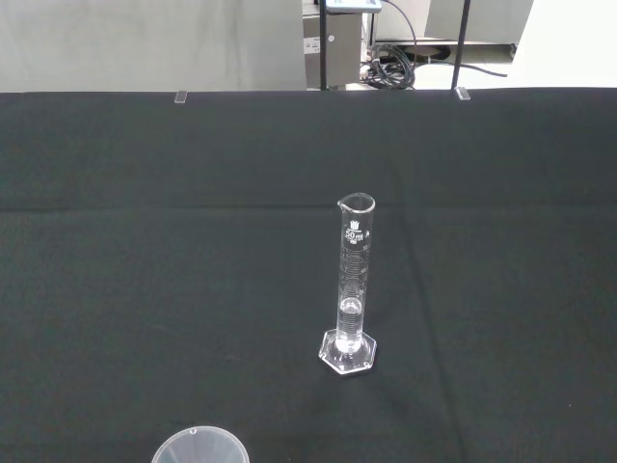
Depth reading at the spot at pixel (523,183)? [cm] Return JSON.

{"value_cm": 84.9}

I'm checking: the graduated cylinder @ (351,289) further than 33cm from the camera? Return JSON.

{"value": true}

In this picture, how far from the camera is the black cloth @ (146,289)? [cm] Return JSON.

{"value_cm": 68.2}

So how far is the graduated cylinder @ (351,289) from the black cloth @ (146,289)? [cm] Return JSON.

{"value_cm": 26.6}

